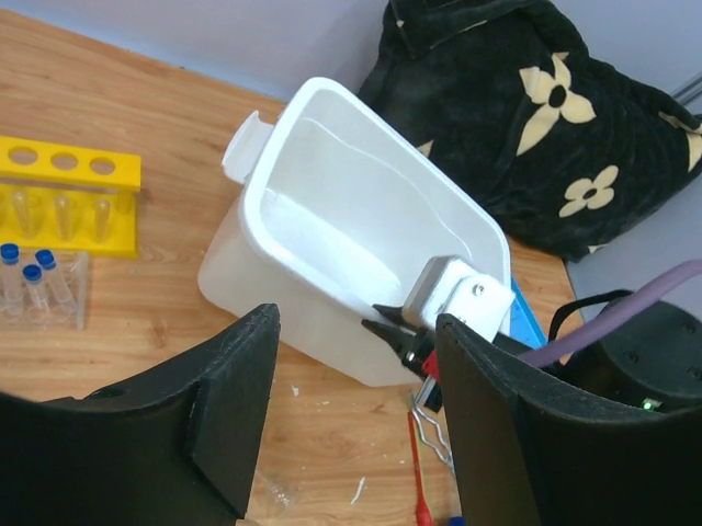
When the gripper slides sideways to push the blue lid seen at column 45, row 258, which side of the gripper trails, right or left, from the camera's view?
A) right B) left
A
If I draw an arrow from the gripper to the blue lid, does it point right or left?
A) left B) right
A
